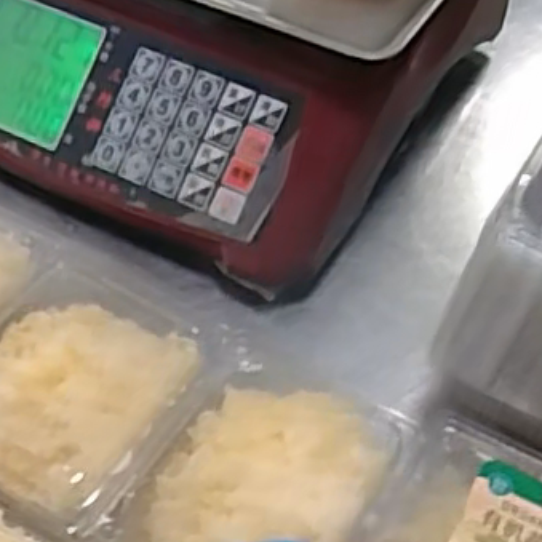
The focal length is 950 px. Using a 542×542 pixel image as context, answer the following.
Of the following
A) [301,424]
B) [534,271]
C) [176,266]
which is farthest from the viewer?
[176,266]

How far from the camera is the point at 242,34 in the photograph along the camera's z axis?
569 mm

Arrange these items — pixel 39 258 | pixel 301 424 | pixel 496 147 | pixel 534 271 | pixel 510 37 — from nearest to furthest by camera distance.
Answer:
pixel 534 271 → pixel 301 424 → pixel 39 258 → pixel 496 147 → pixel 510 37

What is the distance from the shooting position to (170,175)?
584 mm

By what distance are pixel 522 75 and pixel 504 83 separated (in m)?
0.023

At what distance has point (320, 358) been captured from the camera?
549mm

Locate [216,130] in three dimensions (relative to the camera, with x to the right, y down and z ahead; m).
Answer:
(-0.032, -0.085, 0.576)

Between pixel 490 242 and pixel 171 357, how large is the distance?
0.176 m

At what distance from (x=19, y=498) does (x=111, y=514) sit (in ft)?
0.135

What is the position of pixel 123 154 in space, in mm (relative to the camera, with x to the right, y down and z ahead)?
(-90, -72, 593)

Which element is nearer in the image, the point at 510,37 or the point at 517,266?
the point at 517,266

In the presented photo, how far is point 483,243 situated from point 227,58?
232 mm

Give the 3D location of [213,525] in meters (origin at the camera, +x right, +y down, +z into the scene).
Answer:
(-0.026, 0.115, 0.431)

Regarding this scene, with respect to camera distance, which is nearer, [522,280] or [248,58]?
[522,280]

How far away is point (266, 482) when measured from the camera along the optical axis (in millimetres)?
438

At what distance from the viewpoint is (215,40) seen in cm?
58.1

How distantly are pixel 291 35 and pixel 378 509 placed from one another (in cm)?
27.7

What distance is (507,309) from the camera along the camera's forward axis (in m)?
0.437

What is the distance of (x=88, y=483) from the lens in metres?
0.440

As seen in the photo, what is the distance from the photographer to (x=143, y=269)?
0.583m

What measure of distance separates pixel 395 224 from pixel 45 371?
26.6 centimetres

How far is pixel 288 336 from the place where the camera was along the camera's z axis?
1.837 ft

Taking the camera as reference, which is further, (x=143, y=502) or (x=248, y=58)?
(x=248, y=58)
